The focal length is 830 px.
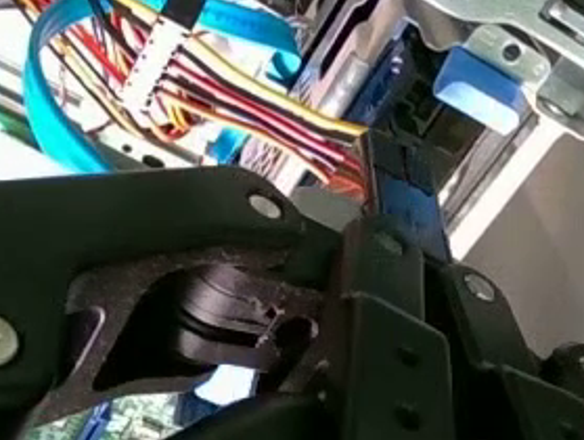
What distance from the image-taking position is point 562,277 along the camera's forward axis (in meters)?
0.25

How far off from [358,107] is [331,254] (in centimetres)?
5.8

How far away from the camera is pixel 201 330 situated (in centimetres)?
11.1

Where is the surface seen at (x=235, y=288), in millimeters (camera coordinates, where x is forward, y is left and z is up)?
(110, 7, -9)

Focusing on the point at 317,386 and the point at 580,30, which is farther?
the point at 580,30

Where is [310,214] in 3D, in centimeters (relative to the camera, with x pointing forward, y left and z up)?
(13.6, -0.3, 0.1)

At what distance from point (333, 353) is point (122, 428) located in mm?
328

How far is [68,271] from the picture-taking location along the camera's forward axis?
84 millimetres

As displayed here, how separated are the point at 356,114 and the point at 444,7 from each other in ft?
0.12

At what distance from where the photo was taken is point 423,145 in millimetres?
162

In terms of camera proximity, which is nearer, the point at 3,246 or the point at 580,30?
the point at 3,246

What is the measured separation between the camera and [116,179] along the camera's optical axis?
10.2 cm

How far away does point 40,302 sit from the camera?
0.259 feet

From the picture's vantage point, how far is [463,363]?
0.11 metres

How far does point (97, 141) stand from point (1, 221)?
0.826 feet

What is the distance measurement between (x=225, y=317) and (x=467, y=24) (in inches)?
3.12

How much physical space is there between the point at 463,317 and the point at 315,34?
137mm

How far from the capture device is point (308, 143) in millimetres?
166

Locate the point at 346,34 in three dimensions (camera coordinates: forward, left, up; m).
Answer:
(0.203, -0.013, 0.045)

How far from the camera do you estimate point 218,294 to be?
0.11 metres
